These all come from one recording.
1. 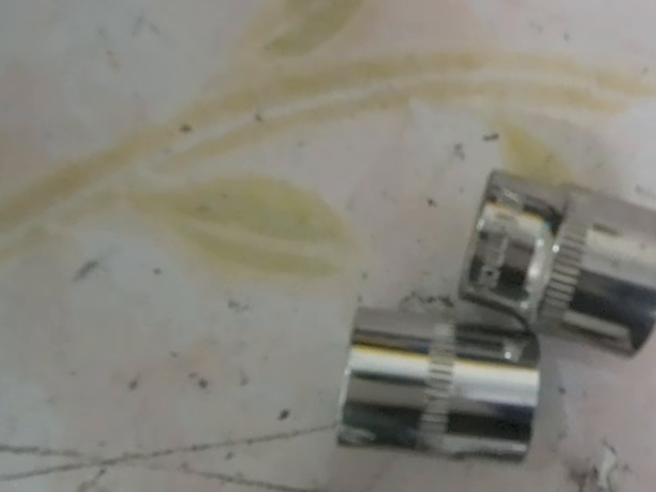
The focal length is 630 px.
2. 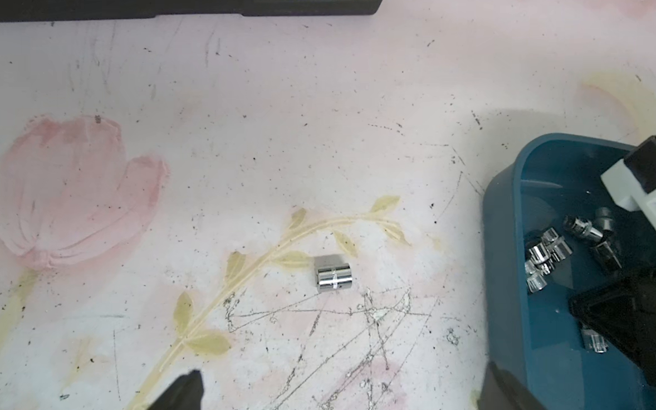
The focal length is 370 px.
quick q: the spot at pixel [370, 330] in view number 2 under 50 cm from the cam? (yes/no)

yes

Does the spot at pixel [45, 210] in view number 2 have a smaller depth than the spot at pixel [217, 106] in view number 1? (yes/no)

no

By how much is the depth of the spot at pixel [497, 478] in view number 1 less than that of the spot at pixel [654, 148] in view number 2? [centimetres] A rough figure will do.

15

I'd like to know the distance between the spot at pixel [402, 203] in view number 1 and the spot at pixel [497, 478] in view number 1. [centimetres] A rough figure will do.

4

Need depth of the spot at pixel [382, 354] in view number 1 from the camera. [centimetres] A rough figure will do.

8

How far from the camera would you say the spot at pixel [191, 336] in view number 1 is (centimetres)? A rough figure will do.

10

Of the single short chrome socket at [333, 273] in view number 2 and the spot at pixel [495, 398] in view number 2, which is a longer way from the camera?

single short chrome socket at [333, 273] in view number 2

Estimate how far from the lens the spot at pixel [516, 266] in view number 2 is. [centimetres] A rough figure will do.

26

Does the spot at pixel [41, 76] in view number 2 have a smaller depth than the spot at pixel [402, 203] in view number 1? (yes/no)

no

